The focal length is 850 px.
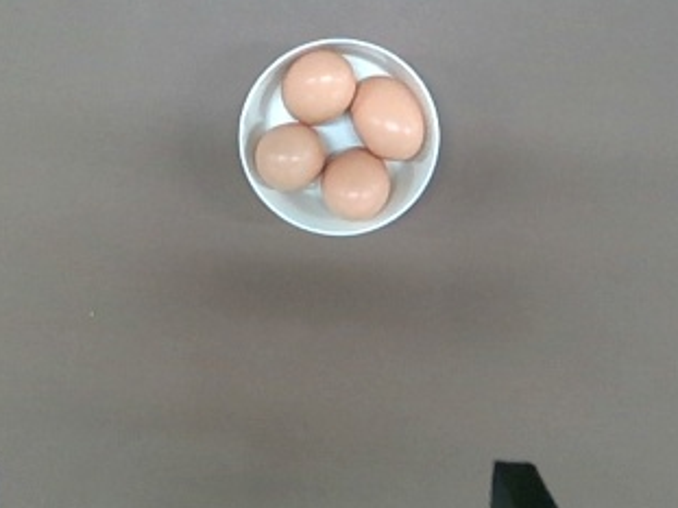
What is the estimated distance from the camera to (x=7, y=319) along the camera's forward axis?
58.5 centimetres

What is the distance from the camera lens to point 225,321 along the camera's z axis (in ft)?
1.925

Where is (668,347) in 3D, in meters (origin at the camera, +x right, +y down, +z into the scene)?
(0.225, 0.063, 0.594)

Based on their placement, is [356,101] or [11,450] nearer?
[356,101]

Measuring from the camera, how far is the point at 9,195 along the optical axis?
558 mm

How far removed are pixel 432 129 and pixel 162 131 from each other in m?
0.177

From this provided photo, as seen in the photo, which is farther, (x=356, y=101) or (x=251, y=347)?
(x=251, y=347)

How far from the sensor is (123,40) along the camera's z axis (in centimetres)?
52.7

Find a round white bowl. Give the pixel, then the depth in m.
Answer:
(258,188), 0.517 m

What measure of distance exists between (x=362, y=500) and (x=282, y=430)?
8.0 cm

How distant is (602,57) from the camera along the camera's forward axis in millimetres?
533

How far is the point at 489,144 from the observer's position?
550mm

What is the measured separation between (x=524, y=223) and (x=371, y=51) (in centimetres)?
15.9

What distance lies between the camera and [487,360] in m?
0.596

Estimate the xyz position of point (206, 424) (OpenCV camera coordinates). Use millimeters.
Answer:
(-95, 120, 610)

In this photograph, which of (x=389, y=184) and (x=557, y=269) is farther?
(x=557, y=269)

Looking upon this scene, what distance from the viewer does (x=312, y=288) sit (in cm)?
58.0

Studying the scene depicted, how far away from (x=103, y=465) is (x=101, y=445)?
0.62 inches
